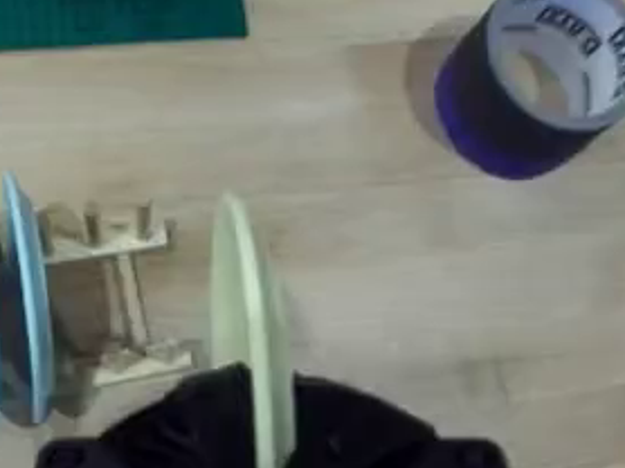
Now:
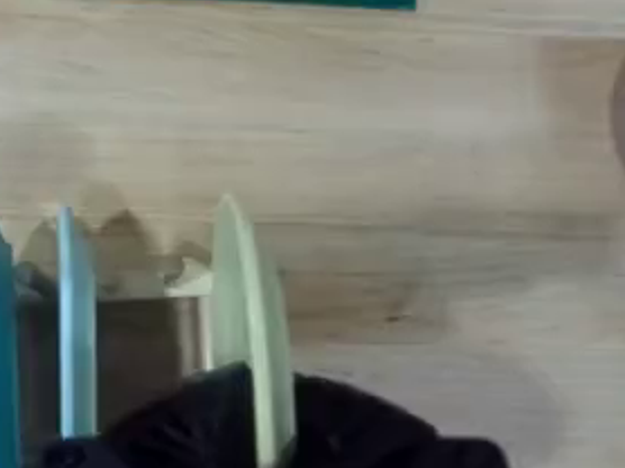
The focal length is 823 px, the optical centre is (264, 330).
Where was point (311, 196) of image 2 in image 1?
[193, 175]
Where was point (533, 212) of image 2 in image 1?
[362, 168]
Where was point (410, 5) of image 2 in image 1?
[244, 34]
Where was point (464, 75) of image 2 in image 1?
[293, 77]
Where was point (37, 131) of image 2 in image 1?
out of view
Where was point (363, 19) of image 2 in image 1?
[212, 46]
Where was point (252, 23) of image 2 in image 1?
[130, 58]
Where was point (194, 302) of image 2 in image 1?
[114, 260]
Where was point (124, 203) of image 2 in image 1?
[55, 197]
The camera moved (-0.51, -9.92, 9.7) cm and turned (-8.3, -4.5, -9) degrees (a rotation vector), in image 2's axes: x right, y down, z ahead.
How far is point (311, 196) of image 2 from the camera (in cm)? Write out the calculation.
Match in image 1: (193, 175)
Lens distortion: small
With the camera's turn undone = (193, 175) rotated by (8.3, 4.5, 9) degrees = (292, 44)
Parallax in y = 44 - 196 = -152 px
Pixels from centre = 44 - 330 = -286 px
Depth = (focal length * move down - pixels from centre * move ahead) / parallax = (823 * (-9.92) - (-286) * 9.7) / (-152) = (-8164.16 - (-2774.2)) / (-152) = -5389.96 / (-152) = 35.5 cm
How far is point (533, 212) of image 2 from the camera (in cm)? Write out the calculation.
Match in image 1: (362, 168)
Lens distortion: small
With the camera's turn undone = (362, 168) rotated by (8.3, 4.5, 9) degrees = (469, 61)
Parallax in y = 61 - 212 = -151 px
Pixels from centre = 61 - 330 = -269 px
Depth = (focal length * move down - pixels from centre * move ahead) / parallax = (823 * (-9.92) - (-269) * 9.7) / (-151) = (-8164.16 - (-2609.3)) / (-151) = -5554.86 / (-151) = 36.8 cm
